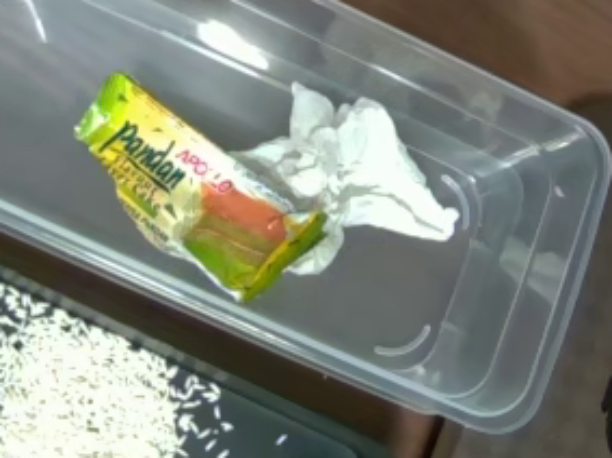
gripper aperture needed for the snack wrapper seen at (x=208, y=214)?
0.055 m
